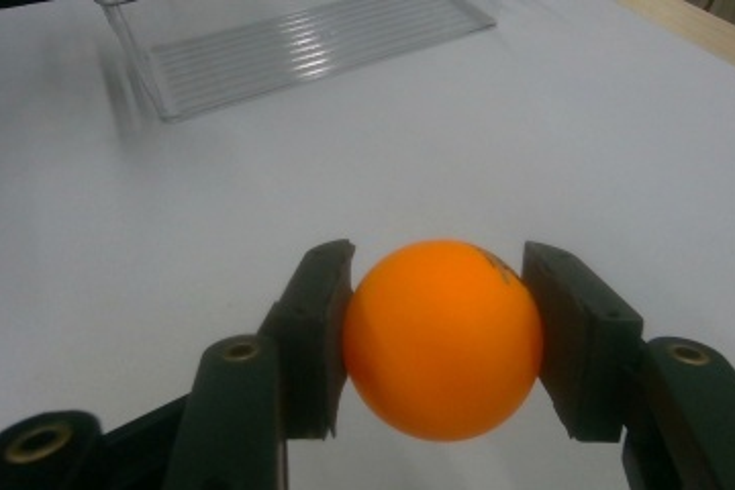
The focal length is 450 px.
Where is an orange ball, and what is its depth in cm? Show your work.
Pixel: (442, 333)
Opposite edges: (443, 241), (443, 439)
Size in pixels = 439 - 241 = 198 px
Real size ≈ 3.6 cm
Depth = focal length * real size / size in pixels = 450 * 3.6 / 198 = 8.2 cm
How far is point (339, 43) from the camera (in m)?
0.324
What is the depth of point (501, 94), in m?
0.289
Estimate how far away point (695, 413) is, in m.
0.053
